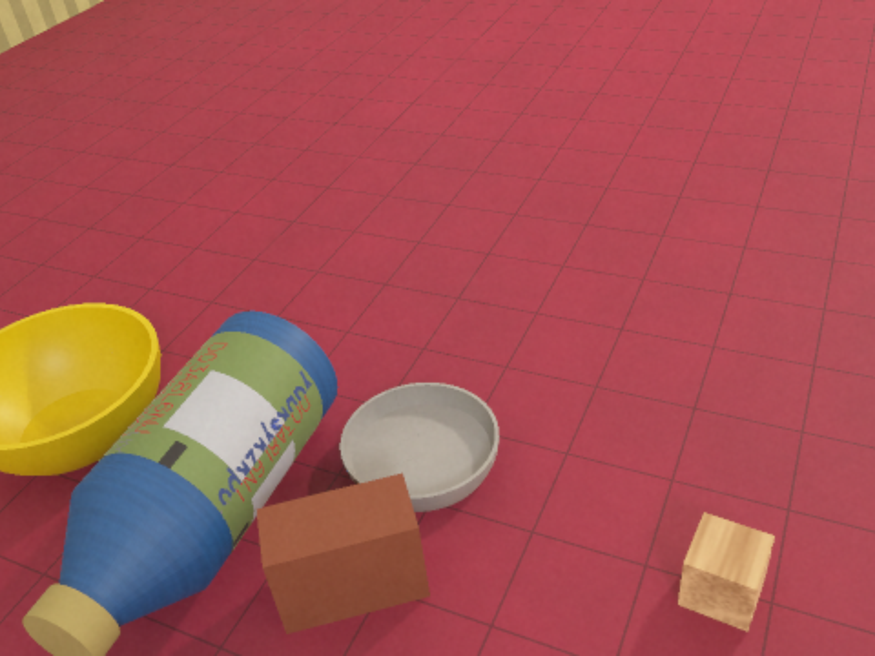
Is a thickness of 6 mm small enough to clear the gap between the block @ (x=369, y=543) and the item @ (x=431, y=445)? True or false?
True
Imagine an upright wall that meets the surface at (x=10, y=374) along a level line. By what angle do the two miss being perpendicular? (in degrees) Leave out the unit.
63
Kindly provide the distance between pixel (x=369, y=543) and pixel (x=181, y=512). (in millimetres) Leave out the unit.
68
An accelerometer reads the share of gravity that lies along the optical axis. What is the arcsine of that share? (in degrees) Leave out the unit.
38
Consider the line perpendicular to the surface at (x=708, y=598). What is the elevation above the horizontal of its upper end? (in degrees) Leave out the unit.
0
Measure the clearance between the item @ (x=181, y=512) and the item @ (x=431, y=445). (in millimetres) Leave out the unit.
11
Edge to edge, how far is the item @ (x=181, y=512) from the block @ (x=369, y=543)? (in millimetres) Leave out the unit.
11
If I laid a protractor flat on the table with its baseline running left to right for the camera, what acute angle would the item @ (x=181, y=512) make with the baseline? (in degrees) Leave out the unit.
68
